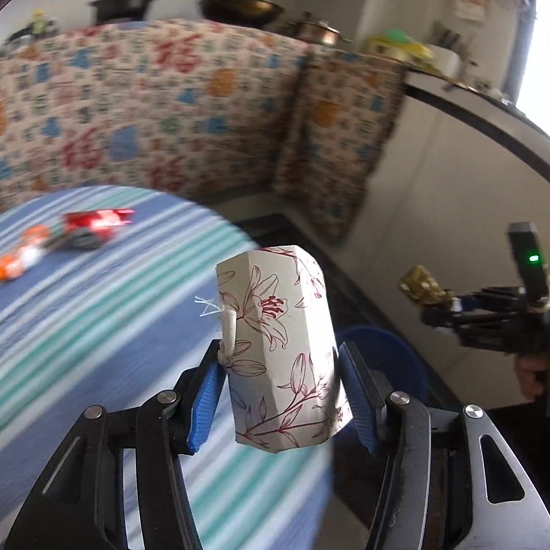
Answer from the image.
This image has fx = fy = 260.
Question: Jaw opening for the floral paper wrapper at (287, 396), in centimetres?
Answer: About 4.4 cm

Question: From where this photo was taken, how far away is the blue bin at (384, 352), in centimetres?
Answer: About 59.6 cm

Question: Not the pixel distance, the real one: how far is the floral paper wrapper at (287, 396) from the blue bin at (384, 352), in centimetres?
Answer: About 58.5 cm

